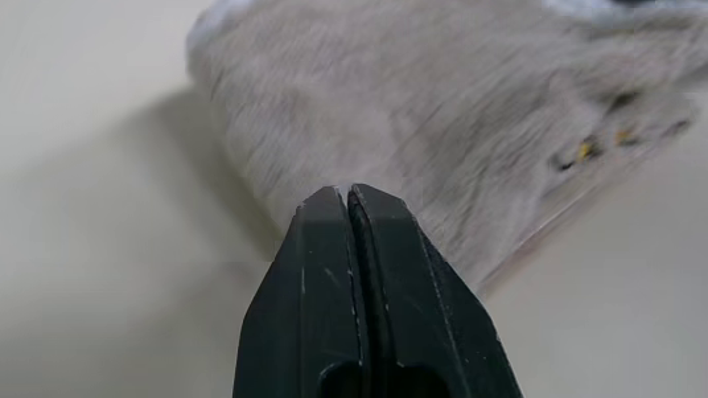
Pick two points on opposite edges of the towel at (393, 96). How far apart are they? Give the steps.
Actual span: about 14.6 cm
Edge pixels: (188, 48), (643, 155)
Span in pixels = sqrt((643 - 188)^2 + (155 - 48)^2) = 467 px
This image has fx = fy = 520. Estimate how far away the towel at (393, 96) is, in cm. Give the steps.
Distance from the camera = focal length * actual span / span in pixels = 520 * 14.6 / 467 = 16.3 cm
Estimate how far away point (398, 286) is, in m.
0.066
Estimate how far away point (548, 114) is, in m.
0.128
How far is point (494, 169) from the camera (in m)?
0.125
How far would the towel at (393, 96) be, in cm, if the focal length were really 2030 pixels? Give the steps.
Distance from the camera = focal length * actual span / span in pixels = 2030 * 14.6 / 467 = 63.5 cm
